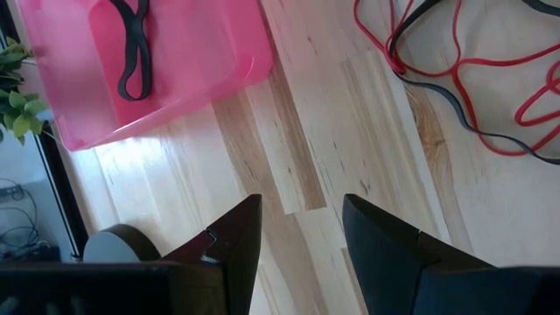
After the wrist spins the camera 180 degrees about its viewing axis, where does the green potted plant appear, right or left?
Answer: Right.
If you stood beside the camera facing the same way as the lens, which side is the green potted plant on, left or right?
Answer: Left.
